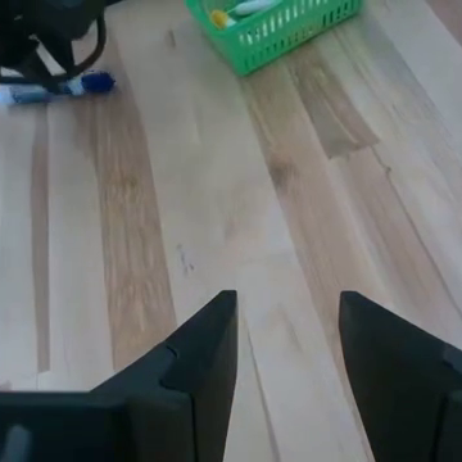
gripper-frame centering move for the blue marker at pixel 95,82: 15.1 centimetres to the left and 5.1 centimetres up.
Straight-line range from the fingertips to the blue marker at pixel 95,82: 34.6 centimetres.
